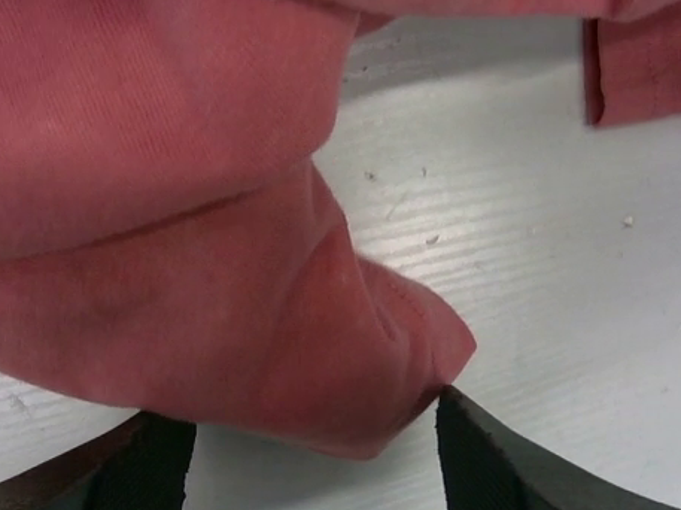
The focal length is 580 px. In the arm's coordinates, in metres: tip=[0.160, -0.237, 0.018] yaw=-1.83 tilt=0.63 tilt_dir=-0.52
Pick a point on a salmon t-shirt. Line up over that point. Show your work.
Salmon t-shirt: at (79, 196)
Going straight down, the gripper lands at: (309, 430)
Gap right in the image ≈ -0.039 m
Gap up in the image ≈ 0.059 m
Image right, in the arm's axes = (cos(yaw), sin(yaw)) = (cos(-1.83), sin(-1.83)) = (-0.256, -0.967)
Image up, in the arm's axes = (-sin(yaw), cos(yaw)) = (0.967, -0.256)
Move = gap right × image right + gap up × image up = -0.039 × (-0.256, -0.967) + 0.059 × (0.967, -0.256) = (0.067, 0.023) m
New position = tip + move = (0.160, -0.237) + (0.067, 0.023) = (0.227, -0.214) m
Distance to move = √(0.067² + 0.023²) = 0.071 m
Lined up to begin with (within 0.02 m)? 0.071 ≥ 0.02, so no
